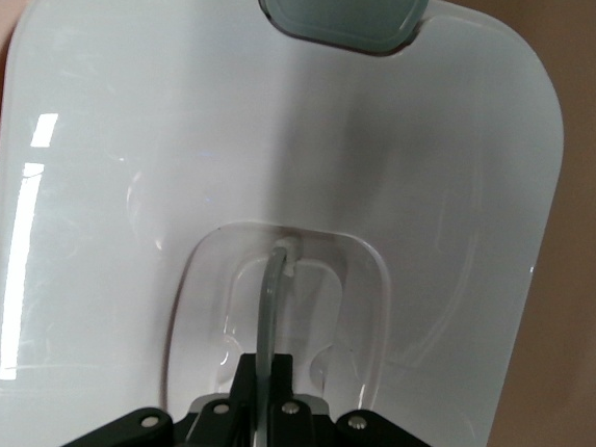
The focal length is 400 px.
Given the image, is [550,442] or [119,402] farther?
[550,442]

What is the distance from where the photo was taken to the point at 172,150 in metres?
0.190

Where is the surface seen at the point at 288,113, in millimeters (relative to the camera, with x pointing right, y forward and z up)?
(-5, 196, 53)

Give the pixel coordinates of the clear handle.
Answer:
(271, 285)

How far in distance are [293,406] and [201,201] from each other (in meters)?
0.113

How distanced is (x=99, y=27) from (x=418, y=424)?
261mm

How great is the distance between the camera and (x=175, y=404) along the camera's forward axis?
0.667 feet

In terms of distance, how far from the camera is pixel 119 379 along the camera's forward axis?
0.656ft

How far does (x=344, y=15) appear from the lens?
7.15 inches

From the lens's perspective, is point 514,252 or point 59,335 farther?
point 514,252

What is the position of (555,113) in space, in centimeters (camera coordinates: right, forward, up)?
(14.3, 22.5, 6.1)

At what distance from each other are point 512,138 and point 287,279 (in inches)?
5.69

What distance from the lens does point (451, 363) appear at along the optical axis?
0.779ft

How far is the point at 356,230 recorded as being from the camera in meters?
0.215

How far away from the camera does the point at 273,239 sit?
0.673ft

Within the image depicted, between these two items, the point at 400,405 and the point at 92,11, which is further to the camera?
the point at 400,405

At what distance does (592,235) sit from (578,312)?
0.224ft

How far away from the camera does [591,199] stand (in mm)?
326
